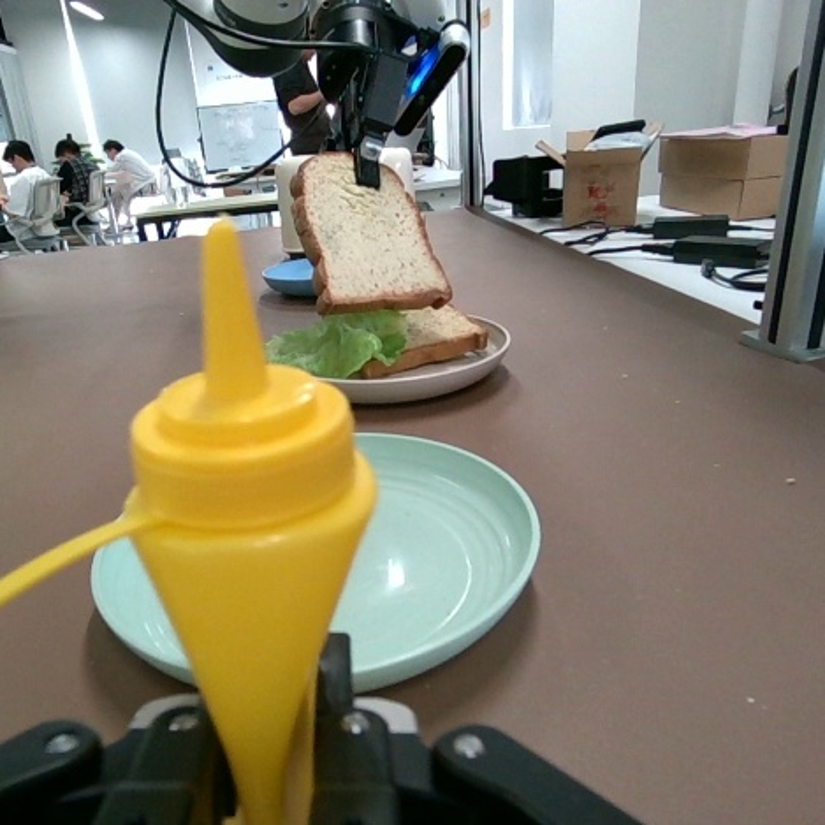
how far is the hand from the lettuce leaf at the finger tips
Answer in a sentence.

Measured at the fingertips, my distance to the lettuce leaf is 39.1 centimetres.

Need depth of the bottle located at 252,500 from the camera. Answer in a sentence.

The camera sees the bottle located at 252,500 at a depth of 10.5 centimetres.

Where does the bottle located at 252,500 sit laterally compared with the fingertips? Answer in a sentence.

The sideways correction needed to align the end effector with the bottle located at 252,500 is 0.3 centimetres left.

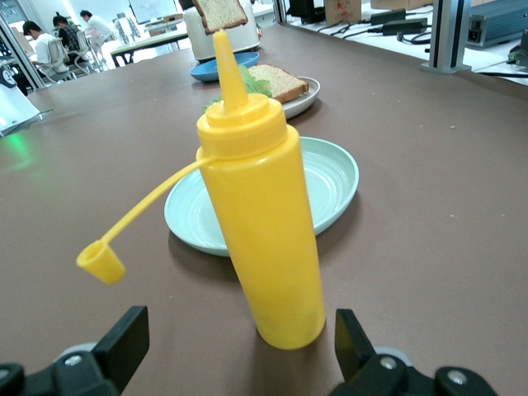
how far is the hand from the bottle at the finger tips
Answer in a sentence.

Measured at the fingertips, my distance to the bottle is 7.6 centimetres.

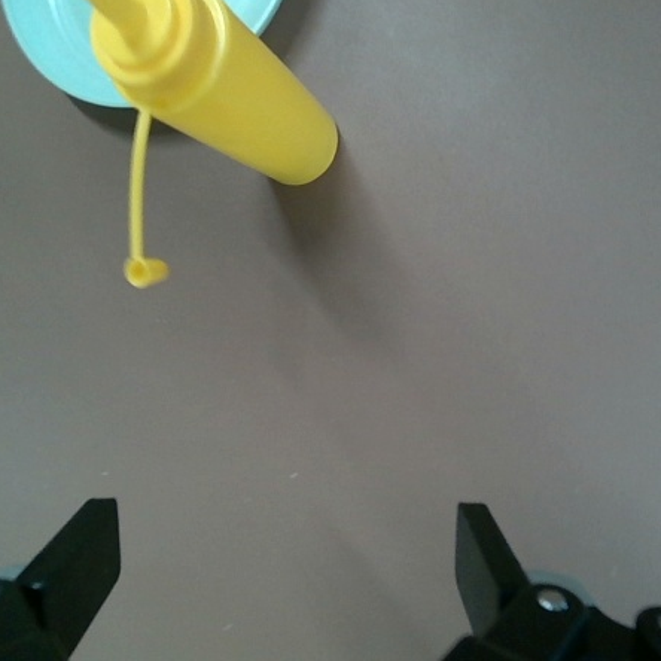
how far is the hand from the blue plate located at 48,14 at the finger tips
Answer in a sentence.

Measured at the fingertips, my distance to the blue plate is 34.9 centimetres.

